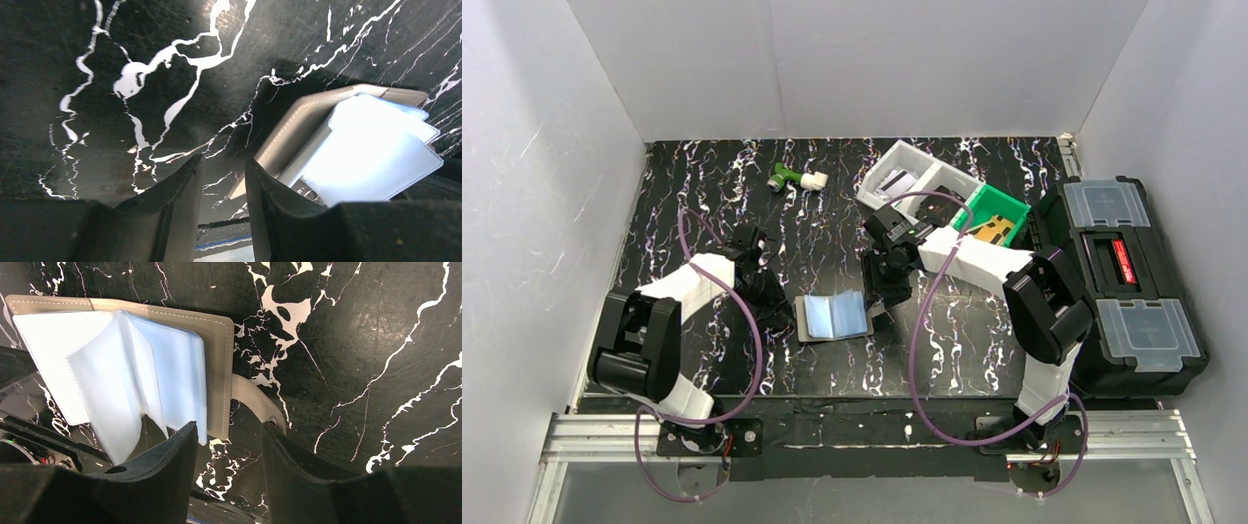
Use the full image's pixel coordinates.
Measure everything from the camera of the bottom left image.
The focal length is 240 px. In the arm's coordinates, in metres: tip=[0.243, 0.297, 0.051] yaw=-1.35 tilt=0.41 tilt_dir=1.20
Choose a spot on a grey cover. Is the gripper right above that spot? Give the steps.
Grey cover: at (216, 343)
Spot straight below the gripper: (243, 394)
Error right in the picture ≈ -0.018 m
Error up in the picture ≈ 0.039 m
Picture right, in the arm's axes = (cos(yaw), sin(yaw)) = (cos(-1.35), sin(-1.35)) = (0.219, -0.976)
Picture up, in the arm's axes = (-sin(yaw), cos(yaw)) = (0.976, 0.219)
Move = error right * picture right + error up * picture up = -0.018 * (0.219, -0.976) + 0.039 * (0.976, 0.219) = (0.034, 0.026) m
New position = tip + move = (0.243, 0.297) + (0.034, 0.026) = (0.277, 0.323) m
Distance to move = sqrt(0.034^2 + 0.026^2) = 0.043 m
Lined up (within 0.02 m)? 0.043 >= 0.02, so no
